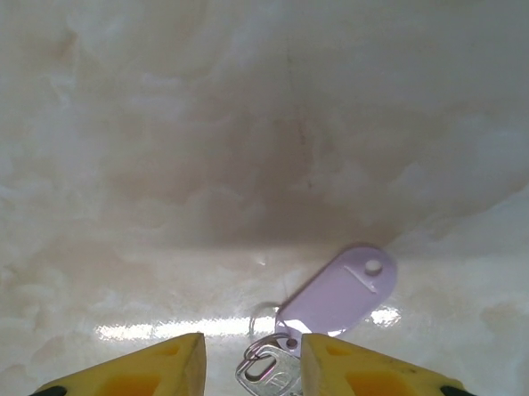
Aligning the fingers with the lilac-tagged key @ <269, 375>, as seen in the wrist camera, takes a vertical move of 40 millimeters down.
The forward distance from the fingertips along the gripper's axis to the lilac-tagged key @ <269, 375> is 25 millimeters.
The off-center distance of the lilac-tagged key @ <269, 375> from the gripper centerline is 6 millimeters to the right.
